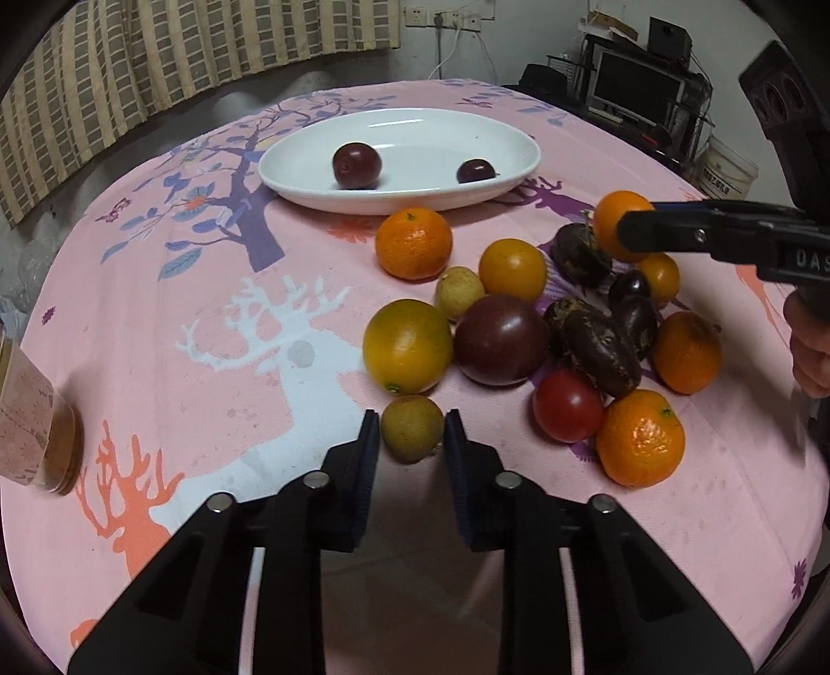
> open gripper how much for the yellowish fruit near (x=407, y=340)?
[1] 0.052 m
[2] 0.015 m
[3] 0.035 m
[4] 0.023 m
3
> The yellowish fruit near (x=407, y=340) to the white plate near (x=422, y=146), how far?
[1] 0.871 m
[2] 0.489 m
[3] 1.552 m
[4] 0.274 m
4
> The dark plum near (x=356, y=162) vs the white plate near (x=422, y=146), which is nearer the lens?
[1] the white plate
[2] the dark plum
2
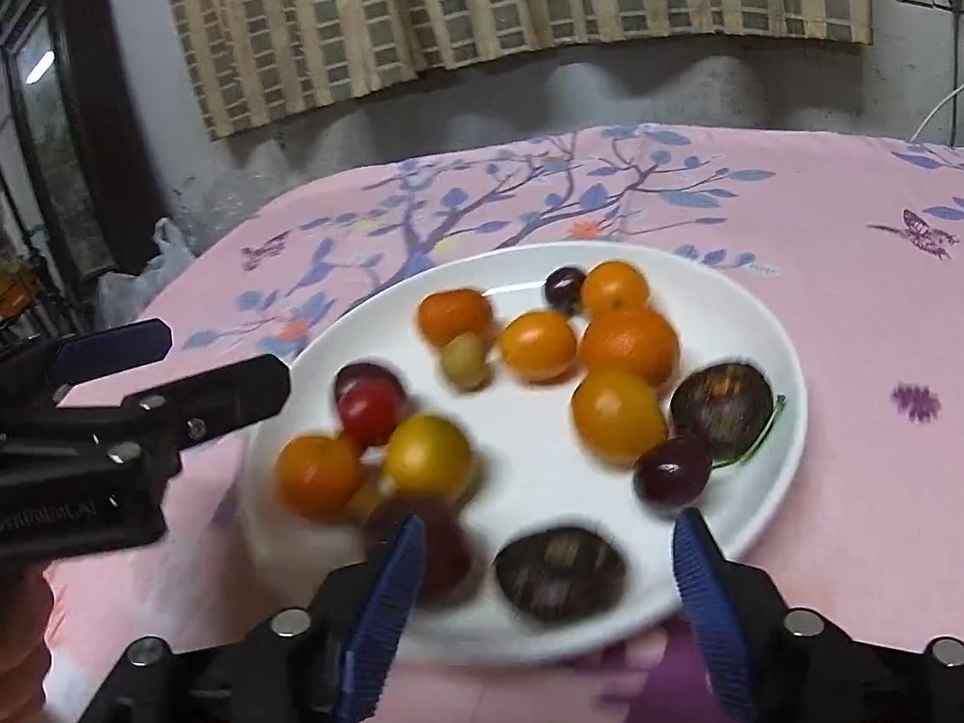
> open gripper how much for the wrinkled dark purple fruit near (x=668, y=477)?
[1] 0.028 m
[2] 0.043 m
1
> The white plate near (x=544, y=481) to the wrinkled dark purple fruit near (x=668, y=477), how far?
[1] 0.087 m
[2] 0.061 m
2
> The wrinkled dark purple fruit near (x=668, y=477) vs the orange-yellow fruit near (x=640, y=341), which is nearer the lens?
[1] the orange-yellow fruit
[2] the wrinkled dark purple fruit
2
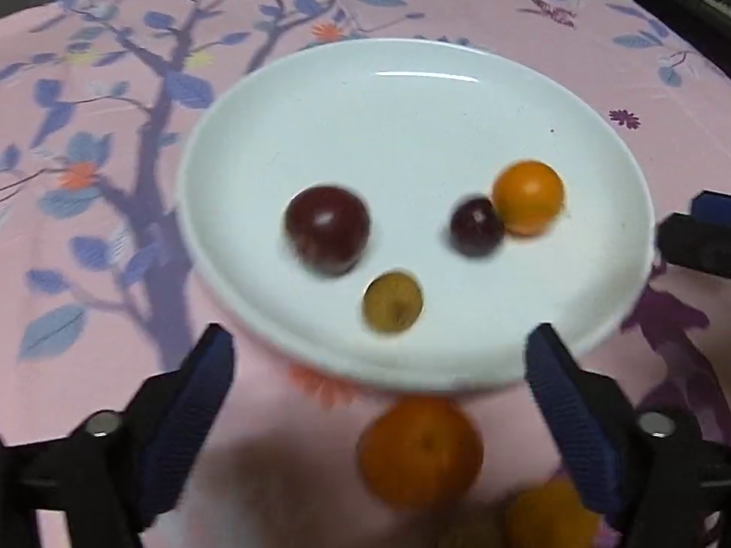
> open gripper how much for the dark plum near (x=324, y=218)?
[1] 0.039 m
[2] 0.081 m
1
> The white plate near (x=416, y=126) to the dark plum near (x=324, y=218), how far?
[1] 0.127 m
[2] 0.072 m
1
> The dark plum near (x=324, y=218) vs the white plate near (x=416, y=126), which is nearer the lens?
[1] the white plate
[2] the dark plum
2
